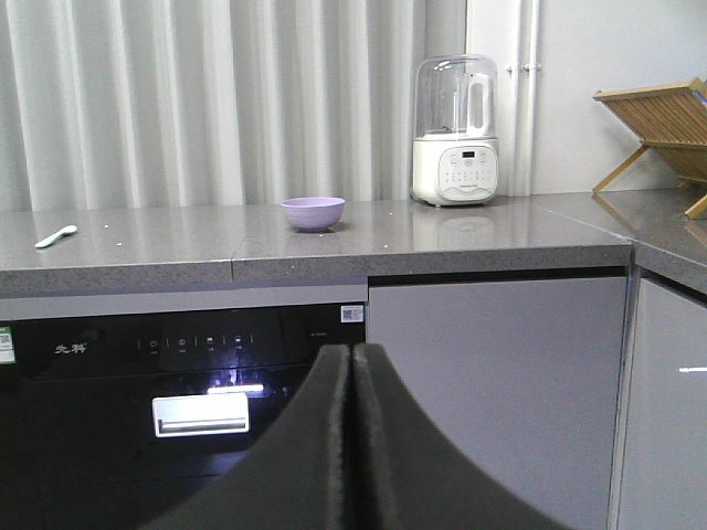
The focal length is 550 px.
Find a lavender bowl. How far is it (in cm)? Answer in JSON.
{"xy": [310, 214], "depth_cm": 106.7}
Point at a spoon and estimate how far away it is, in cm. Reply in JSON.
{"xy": [60, 234], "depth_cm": 109.6}
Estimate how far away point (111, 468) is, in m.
0.978
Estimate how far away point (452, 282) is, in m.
0.946
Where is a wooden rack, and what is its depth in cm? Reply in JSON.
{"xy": [666, 115], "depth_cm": 124.8}
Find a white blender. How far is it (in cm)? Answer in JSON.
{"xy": [455, 148], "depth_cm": 130.7}
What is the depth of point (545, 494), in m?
1.055
